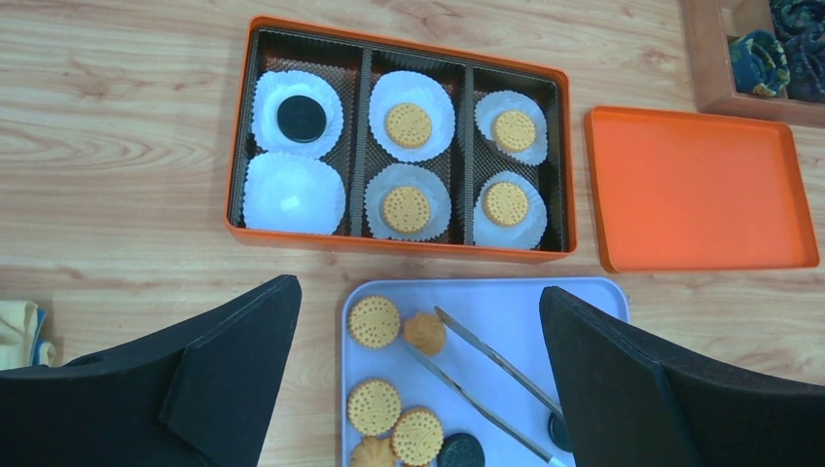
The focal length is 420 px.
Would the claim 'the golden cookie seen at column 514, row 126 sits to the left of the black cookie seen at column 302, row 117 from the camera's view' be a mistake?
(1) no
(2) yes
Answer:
2
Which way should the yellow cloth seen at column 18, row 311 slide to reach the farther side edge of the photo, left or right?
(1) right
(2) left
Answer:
1
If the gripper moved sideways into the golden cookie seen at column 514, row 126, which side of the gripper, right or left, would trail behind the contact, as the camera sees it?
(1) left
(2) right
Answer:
1
